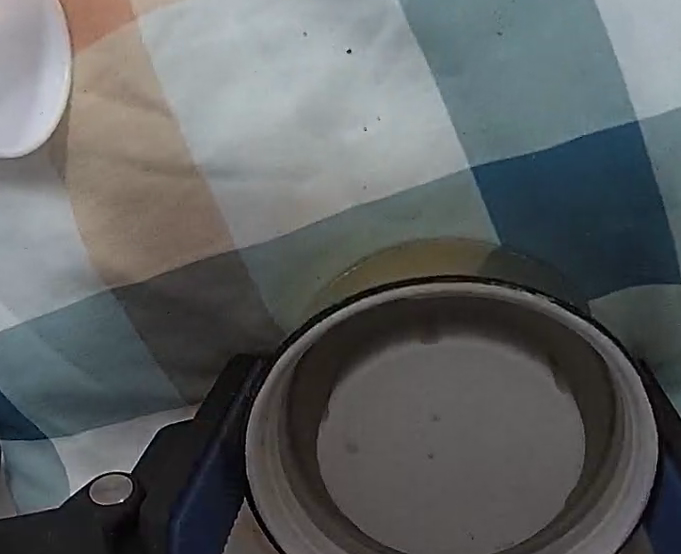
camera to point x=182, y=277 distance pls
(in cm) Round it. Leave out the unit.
11
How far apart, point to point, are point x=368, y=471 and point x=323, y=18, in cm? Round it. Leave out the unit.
7
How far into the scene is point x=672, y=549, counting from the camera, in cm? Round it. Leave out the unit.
8
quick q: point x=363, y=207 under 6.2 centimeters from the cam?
No.
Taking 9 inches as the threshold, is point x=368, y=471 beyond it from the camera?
No.
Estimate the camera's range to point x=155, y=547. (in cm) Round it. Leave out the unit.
7
